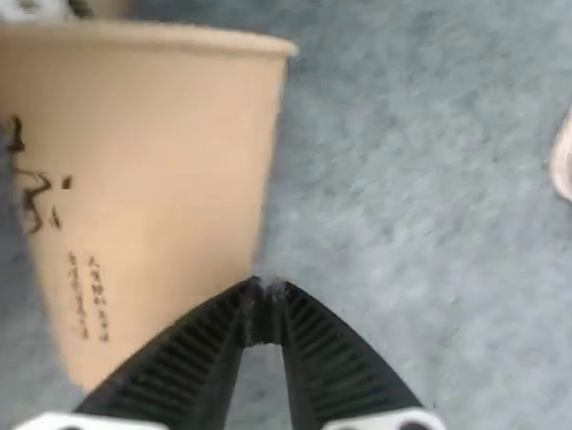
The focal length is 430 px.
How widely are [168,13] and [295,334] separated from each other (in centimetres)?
10.7

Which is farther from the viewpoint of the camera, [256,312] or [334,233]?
[334,233]

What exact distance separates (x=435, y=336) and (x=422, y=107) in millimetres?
104

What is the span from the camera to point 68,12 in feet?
0.42

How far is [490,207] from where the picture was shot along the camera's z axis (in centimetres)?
20.0

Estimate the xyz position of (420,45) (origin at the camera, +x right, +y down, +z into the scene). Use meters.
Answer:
(0.053, -0.067, 0.172)

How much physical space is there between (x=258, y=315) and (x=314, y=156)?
0.225 feet

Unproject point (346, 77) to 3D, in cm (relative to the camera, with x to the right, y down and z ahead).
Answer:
(2.3, -5.2, 16.3)

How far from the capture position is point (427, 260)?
0.634 ft

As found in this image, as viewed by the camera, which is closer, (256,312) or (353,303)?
(256,312)

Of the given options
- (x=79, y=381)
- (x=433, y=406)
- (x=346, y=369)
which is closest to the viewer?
(x=346, y=369)

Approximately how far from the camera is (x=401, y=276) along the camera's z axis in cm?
19.1

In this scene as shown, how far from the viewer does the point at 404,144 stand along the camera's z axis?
0.18 meters

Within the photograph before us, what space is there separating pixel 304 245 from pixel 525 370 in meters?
0.14

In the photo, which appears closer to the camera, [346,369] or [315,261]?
[346,369]

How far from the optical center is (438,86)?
7.00 inches

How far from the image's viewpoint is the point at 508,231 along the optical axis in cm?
20.6

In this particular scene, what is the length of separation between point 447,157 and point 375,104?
42 millimetres

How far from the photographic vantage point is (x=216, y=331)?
10.8 cm

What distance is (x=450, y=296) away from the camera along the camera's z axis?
20.1 cm

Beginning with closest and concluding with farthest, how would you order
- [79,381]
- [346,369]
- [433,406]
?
[346,369]
[79,381]
[433,406]

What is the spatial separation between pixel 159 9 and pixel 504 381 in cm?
22.8

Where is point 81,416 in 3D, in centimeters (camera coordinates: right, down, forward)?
(-3.6, 3.5, 7.5)
